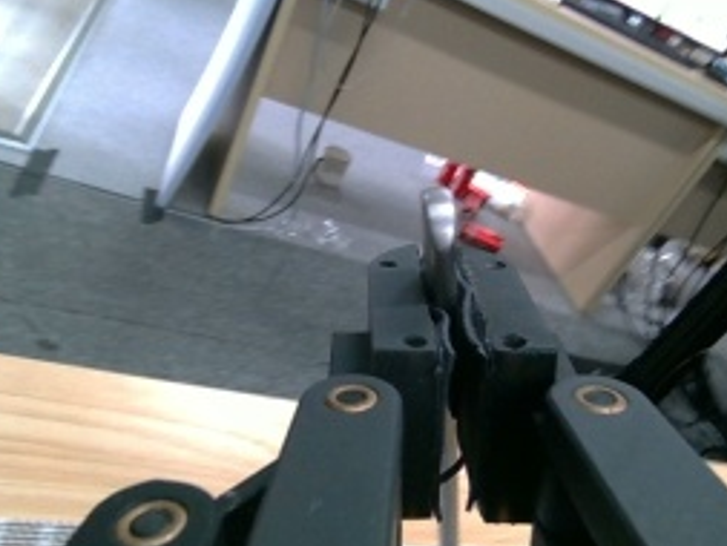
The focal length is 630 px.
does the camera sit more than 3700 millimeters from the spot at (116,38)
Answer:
no
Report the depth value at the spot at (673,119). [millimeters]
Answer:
It's 1561 millimeters away.
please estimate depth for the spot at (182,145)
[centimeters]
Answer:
Depth: 148.5 centimeters.
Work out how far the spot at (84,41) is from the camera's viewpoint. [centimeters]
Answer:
Its depth is about 197.9 centimeters.
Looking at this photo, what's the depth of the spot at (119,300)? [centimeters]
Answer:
The depth is 118.7 centimeters.
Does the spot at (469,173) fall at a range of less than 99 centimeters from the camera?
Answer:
no
